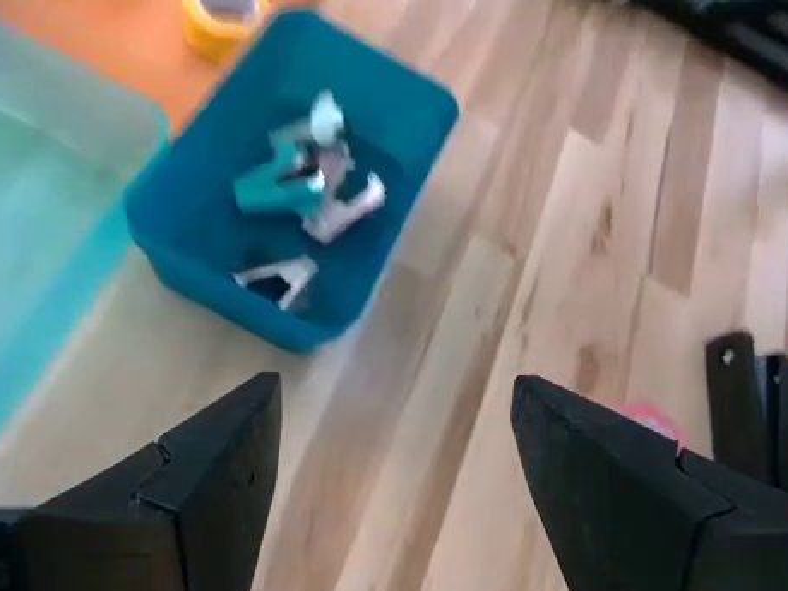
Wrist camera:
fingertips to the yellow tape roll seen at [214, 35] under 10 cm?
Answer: no
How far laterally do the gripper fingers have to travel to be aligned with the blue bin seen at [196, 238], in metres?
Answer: 0.104 m to the left
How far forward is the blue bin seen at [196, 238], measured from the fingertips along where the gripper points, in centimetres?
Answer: 23.4 cm
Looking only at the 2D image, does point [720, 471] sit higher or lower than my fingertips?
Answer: lower
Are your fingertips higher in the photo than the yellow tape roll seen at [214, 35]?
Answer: no
